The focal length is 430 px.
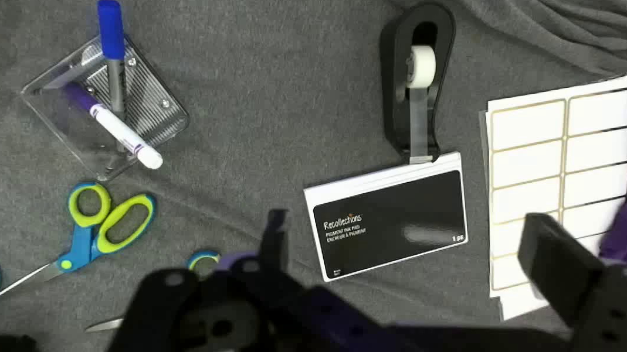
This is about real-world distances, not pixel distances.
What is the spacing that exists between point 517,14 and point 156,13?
381 mm

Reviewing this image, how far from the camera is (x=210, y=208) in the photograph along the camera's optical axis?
19.47 inches

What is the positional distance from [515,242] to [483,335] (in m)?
0.545

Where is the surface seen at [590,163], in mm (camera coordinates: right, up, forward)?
(370, 16, 560)

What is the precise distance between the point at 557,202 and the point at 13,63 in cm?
64.8

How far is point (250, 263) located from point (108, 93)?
389 mm

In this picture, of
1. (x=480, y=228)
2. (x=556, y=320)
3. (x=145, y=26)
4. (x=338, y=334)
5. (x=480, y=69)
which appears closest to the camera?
(x=338, y=334)

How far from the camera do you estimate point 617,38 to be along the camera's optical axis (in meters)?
0.502

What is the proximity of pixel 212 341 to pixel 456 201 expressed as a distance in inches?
18.54

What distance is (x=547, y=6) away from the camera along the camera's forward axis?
1.583ft

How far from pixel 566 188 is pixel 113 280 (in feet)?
1.906

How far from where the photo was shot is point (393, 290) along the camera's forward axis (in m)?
0.567

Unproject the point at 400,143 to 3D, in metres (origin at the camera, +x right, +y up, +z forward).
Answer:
(0.096, 0.035, 0.467)

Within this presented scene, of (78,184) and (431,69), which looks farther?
(78,184)

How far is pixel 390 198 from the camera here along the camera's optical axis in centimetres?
51.9

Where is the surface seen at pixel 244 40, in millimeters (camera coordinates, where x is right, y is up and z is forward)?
(-71, 140, 451)

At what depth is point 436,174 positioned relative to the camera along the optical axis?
522 millimetres

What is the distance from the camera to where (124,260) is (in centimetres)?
49.6

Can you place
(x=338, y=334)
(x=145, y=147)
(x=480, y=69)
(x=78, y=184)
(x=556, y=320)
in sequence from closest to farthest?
1. (x=338, y=334)
2. (x=145, y=147)
3. (x=78, y=184)
4. (x=480, y=69)
5. (x=556, y=320)

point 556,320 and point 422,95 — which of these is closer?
point 422,95

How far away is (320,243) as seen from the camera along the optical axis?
0.517 m

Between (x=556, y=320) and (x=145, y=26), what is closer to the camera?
(x=145, y=26)

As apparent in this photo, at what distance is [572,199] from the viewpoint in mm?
572
